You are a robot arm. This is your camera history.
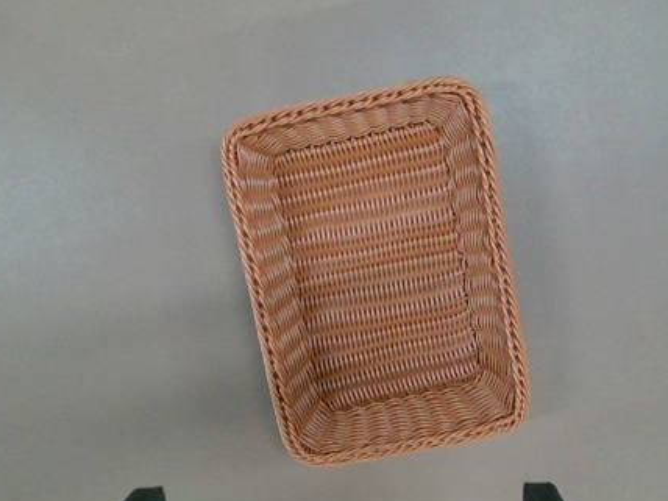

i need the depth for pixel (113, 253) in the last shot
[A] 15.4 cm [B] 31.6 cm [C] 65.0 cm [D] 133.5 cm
[C]
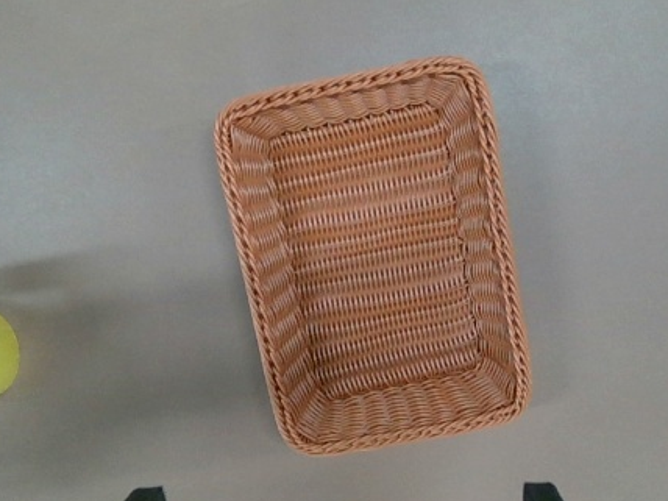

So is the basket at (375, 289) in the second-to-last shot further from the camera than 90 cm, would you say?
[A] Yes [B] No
[B]
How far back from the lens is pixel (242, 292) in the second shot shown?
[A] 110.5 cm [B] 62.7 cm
[B]
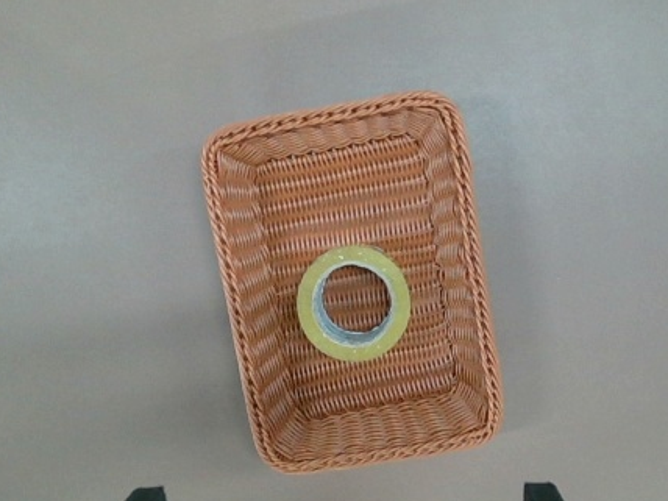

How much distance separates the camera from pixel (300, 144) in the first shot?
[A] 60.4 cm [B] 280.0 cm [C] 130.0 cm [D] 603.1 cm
[A]
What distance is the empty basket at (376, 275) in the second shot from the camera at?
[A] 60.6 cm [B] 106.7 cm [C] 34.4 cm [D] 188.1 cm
[A]
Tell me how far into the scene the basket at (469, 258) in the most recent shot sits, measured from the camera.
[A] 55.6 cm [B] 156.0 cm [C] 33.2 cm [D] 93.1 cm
[A]
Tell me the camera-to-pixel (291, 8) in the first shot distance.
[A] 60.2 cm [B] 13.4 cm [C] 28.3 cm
[A]
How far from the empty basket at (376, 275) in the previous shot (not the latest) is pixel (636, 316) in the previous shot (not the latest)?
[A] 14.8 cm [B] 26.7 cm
[B]
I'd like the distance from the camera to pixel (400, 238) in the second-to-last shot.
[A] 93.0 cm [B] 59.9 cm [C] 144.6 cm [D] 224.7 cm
[B]
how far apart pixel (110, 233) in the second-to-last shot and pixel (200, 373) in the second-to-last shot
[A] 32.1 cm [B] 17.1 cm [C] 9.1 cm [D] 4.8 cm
[B]
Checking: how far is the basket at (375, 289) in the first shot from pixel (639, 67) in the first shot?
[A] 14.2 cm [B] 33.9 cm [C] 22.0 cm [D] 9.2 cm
[B]
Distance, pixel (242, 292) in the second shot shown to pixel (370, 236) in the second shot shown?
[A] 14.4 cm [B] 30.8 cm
[A]
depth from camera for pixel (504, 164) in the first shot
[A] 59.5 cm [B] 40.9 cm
[A]
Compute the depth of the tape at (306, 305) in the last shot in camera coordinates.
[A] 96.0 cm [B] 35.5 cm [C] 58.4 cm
[C]
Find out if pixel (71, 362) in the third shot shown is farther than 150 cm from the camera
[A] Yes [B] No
[B]
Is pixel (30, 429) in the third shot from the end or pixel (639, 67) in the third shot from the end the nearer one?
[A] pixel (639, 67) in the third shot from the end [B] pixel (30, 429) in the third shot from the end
[A]
